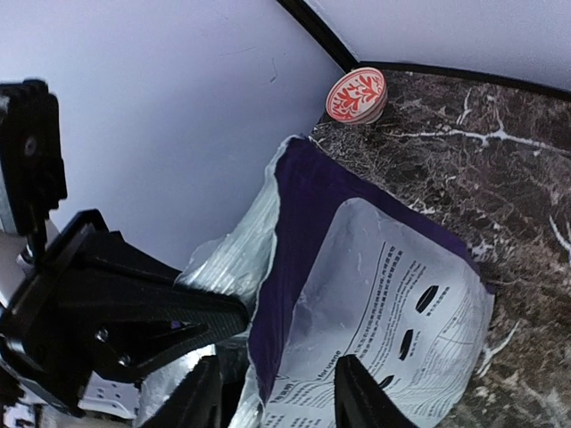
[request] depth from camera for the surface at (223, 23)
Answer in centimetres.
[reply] about 47.4 cm
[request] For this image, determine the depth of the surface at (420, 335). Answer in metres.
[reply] about 0.154 m
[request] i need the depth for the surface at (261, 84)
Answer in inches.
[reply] about 22.1 in
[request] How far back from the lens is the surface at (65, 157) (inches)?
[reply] about 16.7 in
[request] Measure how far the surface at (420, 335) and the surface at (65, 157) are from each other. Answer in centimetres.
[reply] about 53.9 cm
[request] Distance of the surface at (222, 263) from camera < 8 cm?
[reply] no
